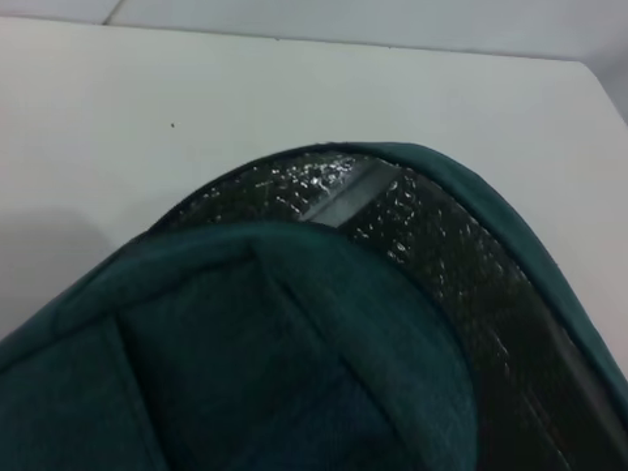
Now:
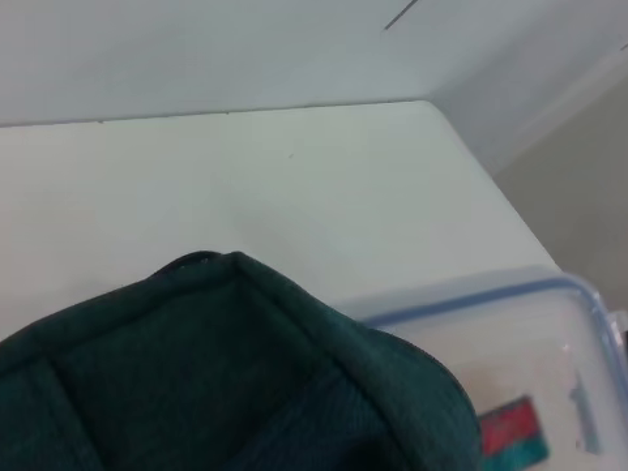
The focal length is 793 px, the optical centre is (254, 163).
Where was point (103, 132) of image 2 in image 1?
[278, 50]
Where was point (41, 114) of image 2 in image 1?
[228, 24]
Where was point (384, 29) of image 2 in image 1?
out of view
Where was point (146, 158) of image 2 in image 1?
[315, 79]
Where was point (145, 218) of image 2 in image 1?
[312, 133]
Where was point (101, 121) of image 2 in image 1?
[276, 40]
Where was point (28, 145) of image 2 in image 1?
[214, 52]
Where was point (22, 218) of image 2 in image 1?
[208, 116]
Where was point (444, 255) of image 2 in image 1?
[589, 214]
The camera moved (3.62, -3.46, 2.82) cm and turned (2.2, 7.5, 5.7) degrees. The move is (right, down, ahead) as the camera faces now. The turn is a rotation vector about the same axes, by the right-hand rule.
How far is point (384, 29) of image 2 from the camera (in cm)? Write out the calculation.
In image 1: out of view, so can't triangulate
Estimated depth ≈ 65.0 cm
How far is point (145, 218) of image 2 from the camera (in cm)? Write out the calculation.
In image 1: (312, 133)
Lens distortion: small
Without the rotation = (312, 133) rotated by (-2.2, -7.5, -5.7) degrees = (206, 163)
Disparity in x = 206 − 145 = 61 px
Pixels from centre = 206 − 254 = -48 px
Depth = (focal length × move right − pixels from centre × move ahead) ÷ disparity = (793 × 3.62 − (-48) × 2.82) ÷ 61 = (2870.66 − (-135.36)) ÷ 61 = 3006.02 ÷ 61 = 49.3 cm
